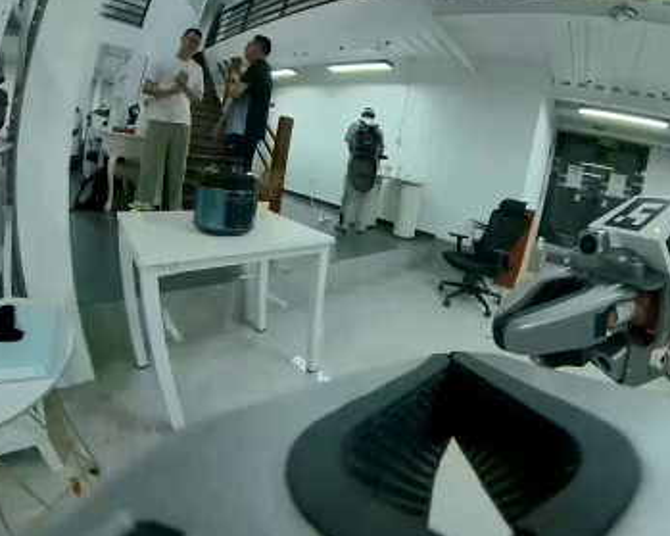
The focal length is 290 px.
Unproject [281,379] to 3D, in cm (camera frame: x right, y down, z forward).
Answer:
(-30.1, 59.0, 160.8)

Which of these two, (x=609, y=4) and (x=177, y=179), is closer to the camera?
(x=609, y=4)

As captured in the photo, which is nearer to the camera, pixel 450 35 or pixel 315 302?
pixel 315 302

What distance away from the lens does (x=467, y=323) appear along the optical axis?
2.251 metres

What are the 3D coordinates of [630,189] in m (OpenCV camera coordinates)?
(5.168, -1.255, 3.242)

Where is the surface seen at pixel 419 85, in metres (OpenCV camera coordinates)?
(1.053, -2.581, 3.472)

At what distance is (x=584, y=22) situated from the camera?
1.284 metres

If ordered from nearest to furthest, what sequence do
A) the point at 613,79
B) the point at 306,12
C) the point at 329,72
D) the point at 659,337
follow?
the point at 659,337 < the point at 613,79 < the point at 306,12 < the point at 329,72

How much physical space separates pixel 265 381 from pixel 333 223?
103.40 inches

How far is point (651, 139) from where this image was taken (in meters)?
2.397

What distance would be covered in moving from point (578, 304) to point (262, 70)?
2.756 m

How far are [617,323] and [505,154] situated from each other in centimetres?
352.3

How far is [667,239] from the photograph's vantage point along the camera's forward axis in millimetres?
117

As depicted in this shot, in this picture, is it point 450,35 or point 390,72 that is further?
point 390,72

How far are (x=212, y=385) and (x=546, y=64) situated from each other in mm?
4265

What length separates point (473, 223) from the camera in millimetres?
3240

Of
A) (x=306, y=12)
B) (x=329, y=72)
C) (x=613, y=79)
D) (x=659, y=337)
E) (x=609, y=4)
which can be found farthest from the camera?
(x=329, y=72)

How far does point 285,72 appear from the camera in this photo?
4.753 meters

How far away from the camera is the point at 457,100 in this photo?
3.123 m

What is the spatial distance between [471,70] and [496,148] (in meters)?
1.109

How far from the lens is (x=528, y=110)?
252.1cm

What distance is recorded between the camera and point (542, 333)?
6.01 inches

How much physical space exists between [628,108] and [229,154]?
4620 millimetres
